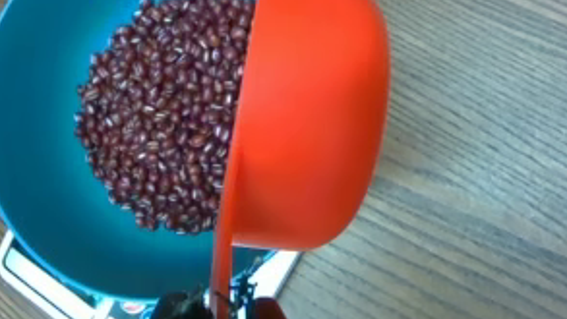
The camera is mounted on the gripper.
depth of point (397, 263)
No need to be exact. Point (397, 263) sits about 33 cm away.
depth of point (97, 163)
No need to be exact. Point (97, 163) sits about 32 cm away.
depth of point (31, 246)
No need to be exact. Point (31, 246) sits about 27 cm away.
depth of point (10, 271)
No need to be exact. Point (10, 271) sits about 36 cm away.
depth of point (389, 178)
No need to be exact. Point (389, 178) sits about 34 cm away.
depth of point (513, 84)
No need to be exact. Point (513, 84) sits about 33 cm away.
